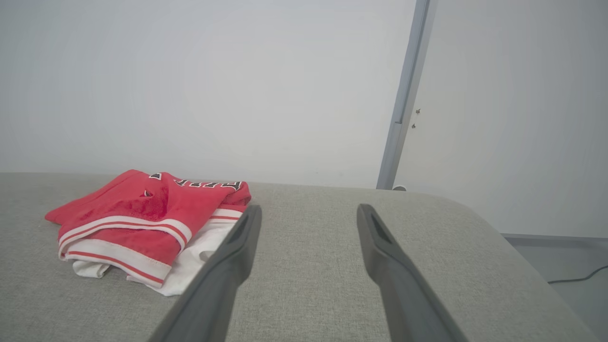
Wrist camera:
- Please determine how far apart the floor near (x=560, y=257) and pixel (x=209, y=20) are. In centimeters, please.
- ~119.2cm
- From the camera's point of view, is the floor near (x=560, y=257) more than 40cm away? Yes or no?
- Yes
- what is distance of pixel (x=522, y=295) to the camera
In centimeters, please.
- ~24.2cm
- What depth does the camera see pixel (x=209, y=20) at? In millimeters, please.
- ~460mm
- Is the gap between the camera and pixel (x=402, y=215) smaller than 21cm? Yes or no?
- No
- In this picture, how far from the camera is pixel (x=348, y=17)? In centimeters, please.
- ~47.4cm
